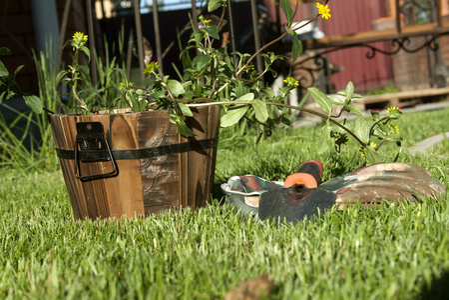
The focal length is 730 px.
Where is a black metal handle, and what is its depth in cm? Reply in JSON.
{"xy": [95, 175], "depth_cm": 83.5}
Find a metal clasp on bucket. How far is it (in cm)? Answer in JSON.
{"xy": [92, 148], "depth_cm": 83.0}
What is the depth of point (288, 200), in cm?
82.2
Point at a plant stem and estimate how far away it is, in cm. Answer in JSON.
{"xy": [287, 106], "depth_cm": 85.8}
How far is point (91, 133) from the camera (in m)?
0.820
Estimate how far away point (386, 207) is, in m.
0.834
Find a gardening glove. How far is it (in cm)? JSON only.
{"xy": [337, 191], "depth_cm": 85.8}
